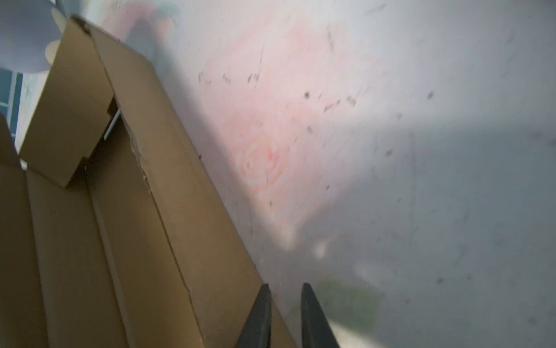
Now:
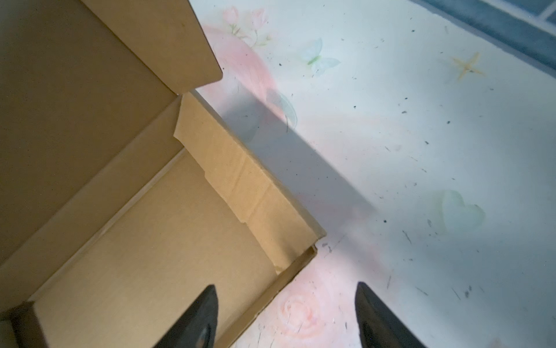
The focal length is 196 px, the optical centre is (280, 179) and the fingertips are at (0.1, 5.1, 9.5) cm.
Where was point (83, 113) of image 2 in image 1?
out of view
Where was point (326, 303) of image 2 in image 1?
[278, 128]
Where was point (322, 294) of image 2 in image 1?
[270, 123]
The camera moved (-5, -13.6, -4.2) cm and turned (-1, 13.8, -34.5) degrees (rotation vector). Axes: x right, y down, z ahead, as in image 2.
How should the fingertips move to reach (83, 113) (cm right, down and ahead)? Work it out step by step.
Match in image 1: out of view, so can't triangulate
Depth by eye: about 13.1 cm
Right of the camera: about -13.3 cm
Down from the camera: about -4.2 cm
From the fingertips = (right, down, depth) - fingertips = (-13.3, -4.2, 13.1) - (0.1, 5.1, 9.5) = (-13.4, -9.3, 3.6) cm
Between the fingers? no
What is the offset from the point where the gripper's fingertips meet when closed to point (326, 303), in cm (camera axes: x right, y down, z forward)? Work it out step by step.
Match in image 1: (278, 128)
Lens distortion: small
Corrected for the turn = (278, 128) rotated by (1, -13.8, 34.5) degrees = (264, 118)
Disparity in y = 118 - 303 = -185 px
Pixels from centre = 118 - 179 = -61 px
Depth = (focal length * move down - pixels from centre * move ahead) / disparity = (196 * (-13.6) - (-61) * (-4.2)) / (-185) = (-2665.6 - 256.2) / (-185) = -2921.8 / (-185) = 15.8 cm
Right of the camera: about 3.7 cm
Down from the camera: about 9.3 cm
From the fingertips = (right, down, depth) - fingertips = (3.7, 9.3, 15.8) - (0.1, 5.1, 9.5) = (3.6, 4.2, 6.3) cm
Between the fingers? no
